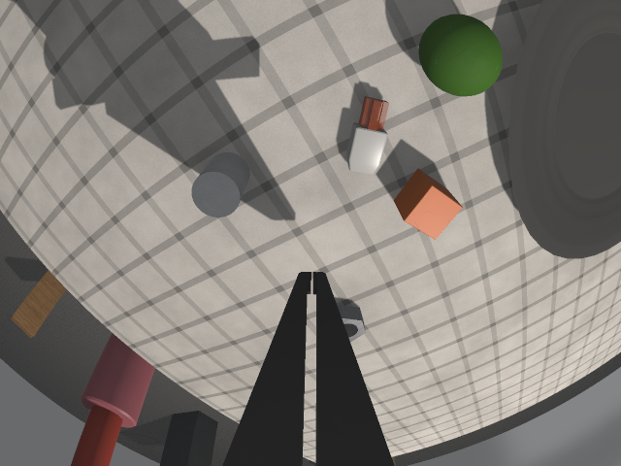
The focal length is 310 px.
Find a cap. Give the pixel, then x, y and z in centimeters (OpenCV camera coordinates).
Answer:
(220, 184), at (-4.2, -2.3, 14.3)

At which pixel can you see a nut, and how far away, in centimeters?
[352, 317], 21.7 centimeters

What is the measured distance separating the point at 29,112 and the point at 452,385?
0.463 m

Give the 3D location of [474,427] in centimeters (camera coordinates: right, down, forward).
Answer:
(26.9, 31.9, 39.8)

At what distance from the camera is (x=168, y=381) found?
6.607ft

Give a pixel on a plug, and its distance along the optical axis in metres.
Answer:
(368, 137), 0.149 metres

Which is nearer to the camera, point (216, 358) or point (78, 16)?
point (78, 16)

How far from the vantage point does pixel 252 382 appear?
0.288 m

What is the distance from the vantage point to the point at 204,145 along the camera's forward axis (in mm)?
161

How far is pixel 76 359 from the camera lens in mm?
1978

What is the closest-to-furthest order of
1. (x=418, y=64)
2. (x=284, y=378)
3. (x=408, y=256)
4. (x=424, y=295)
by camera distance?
(x=284, y=378) < (x=418, y=64) < (x=408, y=256) < (x=424, y=295)

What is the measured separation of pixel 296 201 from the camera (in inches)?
7.11

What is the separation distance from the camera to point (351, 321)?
0.217 meters

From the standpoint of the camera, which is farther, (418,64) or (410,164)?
(410,164)

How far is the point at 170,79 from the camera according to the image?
140 mm

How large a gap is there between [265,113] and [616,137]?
24.7cm

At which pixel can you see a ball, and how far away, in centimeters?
[460,54], 10.2 centimeters

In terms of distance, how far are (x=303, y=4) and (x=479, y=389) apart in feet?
1.375

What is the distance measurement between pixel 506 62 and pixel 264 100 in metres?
0.135

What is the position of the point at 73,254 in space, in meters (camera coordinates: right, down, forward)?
(-0.190, 0.017, 0.202)

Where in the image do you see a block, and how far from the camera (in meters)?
(426, 204), 0.155 meters

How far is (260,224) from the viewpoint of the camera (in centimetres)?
18.9
